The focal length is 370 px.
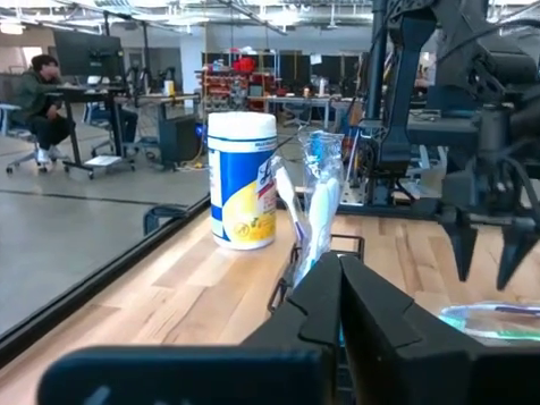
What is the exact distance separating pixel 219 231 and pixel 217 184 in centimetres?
7.4

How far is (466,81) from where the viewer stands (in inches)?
16.82

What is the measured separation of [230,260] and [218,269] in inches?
1.13

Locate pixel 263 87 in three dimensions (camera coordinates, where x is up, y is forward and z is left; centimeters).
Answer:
(129.1, 417.3, 6.0)

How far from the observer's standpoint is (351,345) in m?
0.085

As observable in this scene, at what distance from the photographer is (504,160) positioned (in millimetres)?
369

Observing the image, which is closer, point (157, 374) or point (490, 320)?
point (157, 374)

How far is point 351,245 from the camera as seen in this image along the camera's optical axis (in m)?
0.564

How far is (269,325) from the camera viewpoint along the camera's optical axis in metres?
0.065

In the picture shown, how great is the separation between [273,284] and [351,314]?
400 millimetres

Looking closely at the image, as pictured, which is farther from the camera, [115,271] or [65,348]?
[115,271]

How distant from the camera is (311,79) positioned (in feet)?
13.429

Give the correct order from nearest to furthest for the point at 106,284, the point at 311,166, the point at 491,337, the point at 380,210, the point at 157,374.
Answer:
1. the point at 157,374
2. the point at 311,166
3. the point at 491,337
4. the point at 106,284
5. the point at 380,210

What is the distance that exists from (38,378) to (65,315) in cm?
8.2

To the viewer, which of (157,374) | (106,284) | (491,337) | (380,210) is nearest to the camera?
(157,374)

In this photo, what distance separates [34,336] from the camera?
38.6 cm

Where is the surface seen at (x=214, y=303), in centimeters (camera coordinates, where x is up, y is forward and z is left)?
(-11.9, 44.0, 6.4)

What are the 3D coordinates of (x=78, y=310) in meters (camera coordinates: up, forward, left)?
(-0.122, 0.433, 0.214)

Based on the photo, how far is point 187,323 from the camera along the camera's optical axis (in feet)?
1.334

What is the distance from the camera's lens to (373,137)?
0.685 m

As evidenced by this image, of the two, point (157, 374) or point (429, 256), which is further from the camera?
point (429, 256)

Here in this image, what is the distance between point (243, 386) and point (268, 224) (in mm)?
535

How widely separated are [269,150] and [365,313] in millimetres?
479
